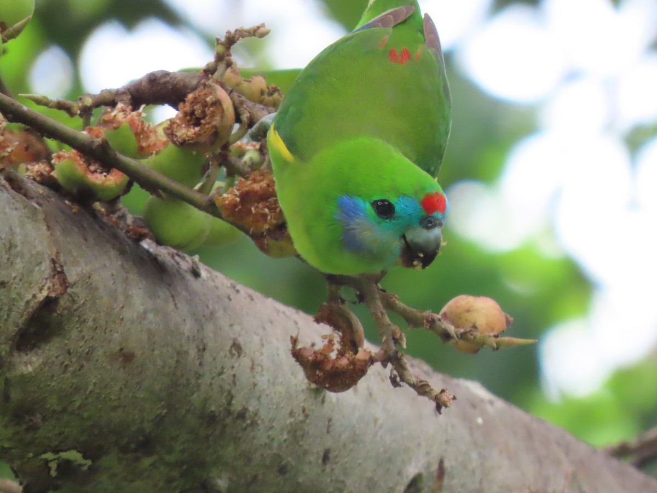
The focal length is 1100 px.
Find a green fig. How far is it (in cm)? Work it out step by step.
Position in the image: (88, 178)
Edge pixels: (55, 166), (122, 191)
Size in pixels = √((122 - 55)² + (191 - 166)²) = 72 px
True size ≈ 1.6 cm
Depth = focal length · true size / size in pixels = 1100 · 1.6 / 72 = 24.4 cm
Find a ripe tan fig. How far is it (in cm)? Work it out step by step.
Position in the image: (203, 119)
Edge pixels: (180, 145), (225, 91)
Size in pixels = √((225 - 180)² + (145 - 91)²) = 70 px
True size ≈ 1.6 cm
Depth = focal length · true size / size in pixels = 1100 · 1.6 / 70 = 25.1 cm
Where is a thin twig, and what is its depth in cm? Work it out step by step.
Position in the image: (380, 315)
Edge pixels: (362, 275), (394, 349)
Size in pixels = √((394 - 362)² + (349 - 275)²) = 81 px
True size ≈ 1.7 cm
Depth = focal length · true size / size in pixels = 1100 · 1.7 / 81 = 23.1 cm
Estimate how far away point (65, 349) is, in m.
0.214
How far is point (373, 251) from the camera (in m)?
0.264
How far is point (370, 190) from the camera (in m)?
0.265
